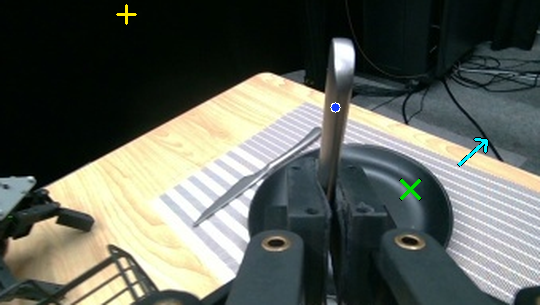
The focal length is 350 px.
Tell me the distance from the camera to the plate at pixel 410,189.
Maybe 0.38 m.
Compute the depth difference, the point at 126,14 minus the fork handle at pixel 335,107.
Approximately 1.06 m.
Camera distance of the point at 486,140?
About 1.34 m from the camera.
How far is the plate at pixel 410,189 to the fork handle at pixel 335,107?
Roughly 0.34 m.
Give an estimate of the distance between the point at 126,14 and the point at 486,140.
They're about 1.40 m apart.
